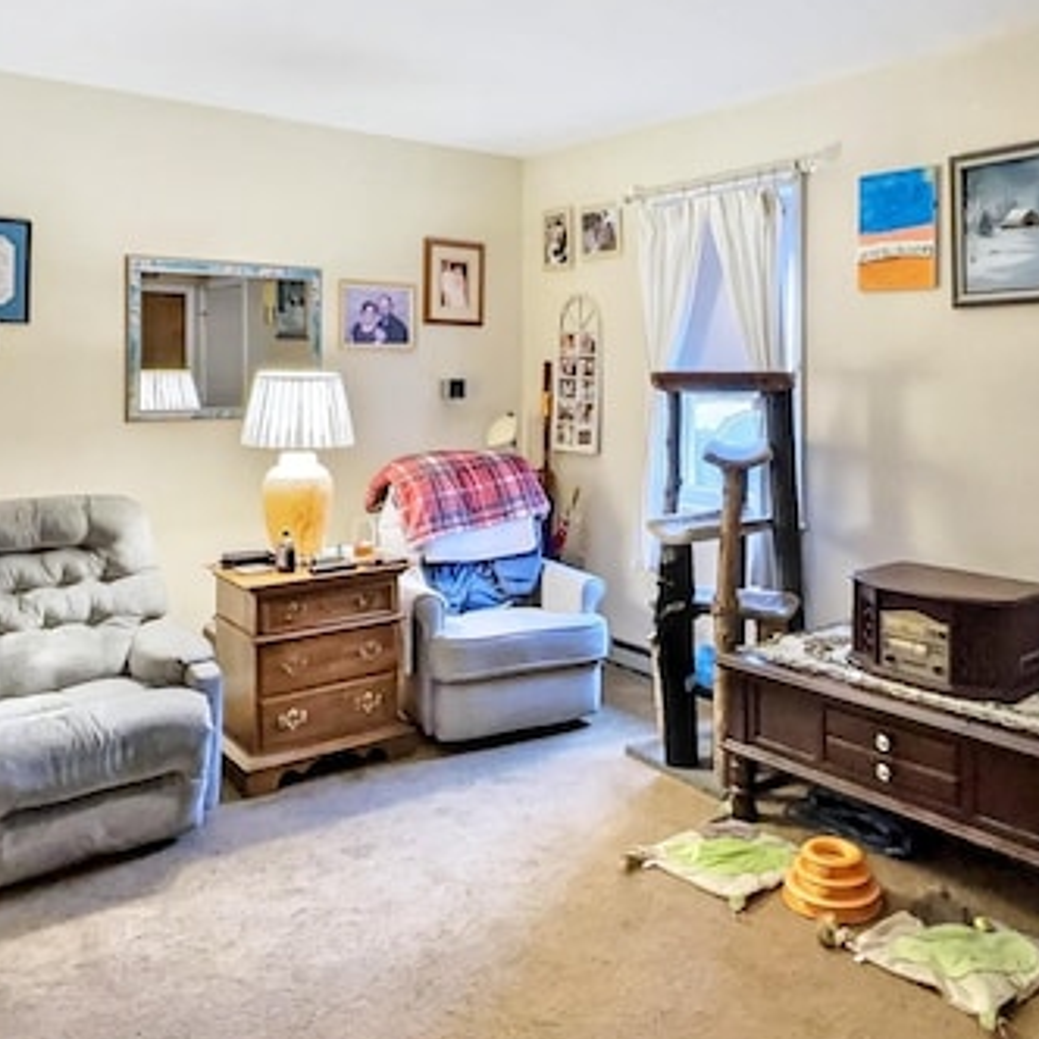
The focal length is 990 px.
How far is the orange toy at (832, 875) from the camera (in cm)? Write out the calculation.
Edges: (781, 891), (883, 891)
Actual span ≈ 25.9 cm
Span in the image = 883 − 781 = 102 px
Depth = focal length × actual span ÷ span in the image = 990 × 25.9 ÷ 102 = 251.4 cm
